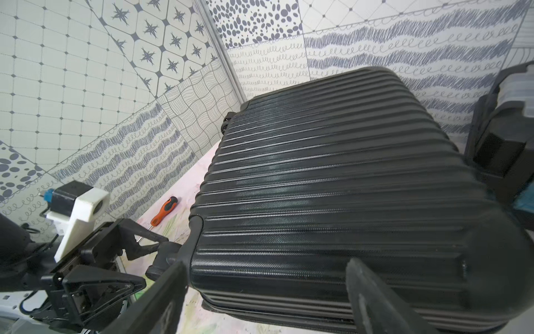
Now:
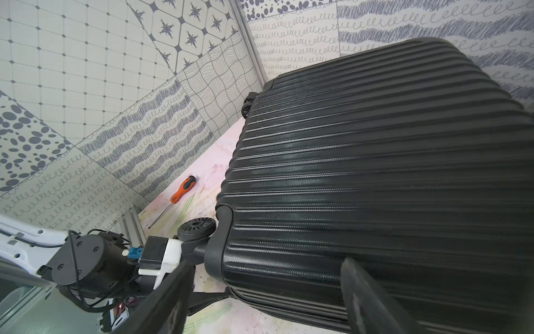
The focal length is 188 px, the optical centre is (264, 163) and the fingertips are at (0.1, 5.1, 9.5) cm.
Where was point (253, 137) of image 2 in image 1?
[228, 153]
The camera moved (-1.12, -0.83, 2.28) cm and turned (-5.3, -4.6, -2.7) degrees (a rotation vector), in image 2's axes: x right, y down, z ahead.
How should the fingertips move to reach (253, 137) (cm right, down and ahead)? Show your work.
Same point in image 1: (228, 153)
Lens distortion: small
With the camera's turn undone = (228, 153) rotated by (5.3, 4.6, 2.7) degrees = (244, 134)
Parallax in x = 244 - 253 = -9 px, too small to triangulate
Estimated depth ~ 23.1 cm
Right of the camera ~ -1.4 cm
Down from the camera ~ -3.0 cm
From the fingertips = (right, down, depth) - fingertips = (-1.4, -3.0, 23.1) - (0.1, 5.1, 9.5) = (-1.5, -8.1, 13.6) cm
Between the fingers? no
